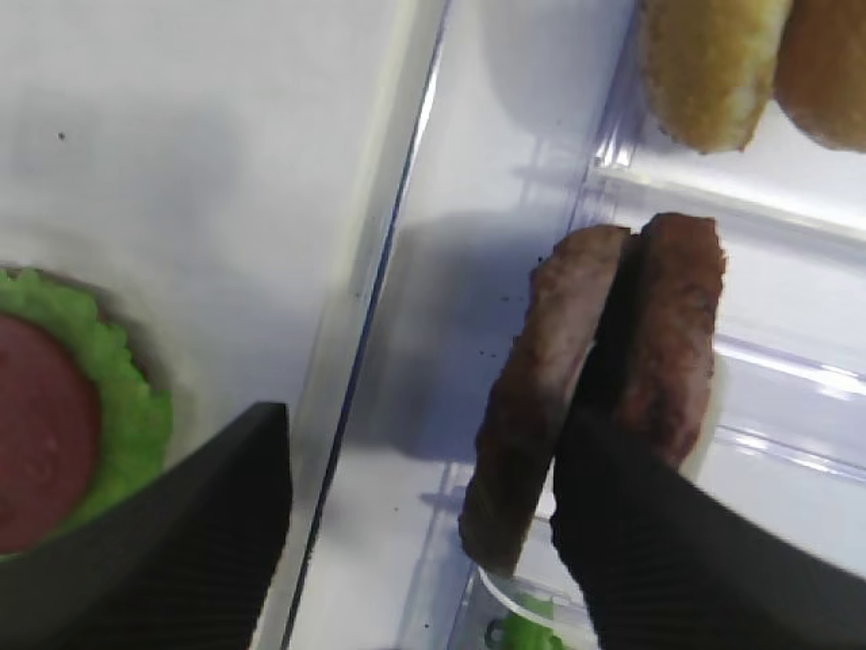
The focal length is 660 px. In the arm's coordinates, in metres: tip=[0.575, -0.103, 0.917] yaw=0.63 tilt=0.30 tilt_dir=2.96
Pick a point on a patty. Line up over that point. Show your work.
Patty: pixel (49, 402)
Spot straight below the gripper: (496, 330)
Error right in the picture ≈ -0.141 m
Error up in the picture ≈ -0.024 m
Picture right, in the arm's axes = (cos(yaw), sin(yaw)) = (cos(0.63), sin(0.63)) = (0.808, 0.589)
Picture up, in the arm's axes = (-sin(yaw), cos(yaw)) = (-0.589, 0.808)
Move = error right × picture right + error up × picture up = -0.141 × (0.808, 0.589) + (-0.024) × (-0.589, 0.808) = (-0.100, -0.102) m
Target = tip + move = (0.575, -0.103) + (-0.100, -0.102) = (0.475, -0.205) m
Length of the move = √((-0.100)² + (-0.102)²) = 0.143 m
Lined up already (within 0.02 m)? 0.143 ≥ 0.02, so no
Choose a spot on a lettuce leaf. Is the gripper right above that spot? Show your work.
Lettuce leaf: pixel (137, 412)
Spot straight below the gripper: (496, 330)
Error right in the picture ≈ -0.117 m
Error up in the picture ≈ -0.028 m
Picture right, in the arm's axes = (cos(yaw), sin(yaw)) = (cos(0.63), sin(0.63)) = (0.808, 0.589)
Picture up, in the arm's axes = (-sin(yaw), cos(yaw)) = (-0.589, 0.808)
Move = error right × picture right + error up × picture up = -0.117 × (0.808, 0.589) + (-0.028) × (-0.589, 0.808) = (-0.078, -0.092) m
Target = tip + move = (0.575, -0.103) + (-0.078, -0.092) = (0.497, -0.195) m
Length of the move = √((-0.078)² + (-0.092)²) = 0.121 m
Lined up (within 0.02 m)? 0.121 ≥ 0.02, so no
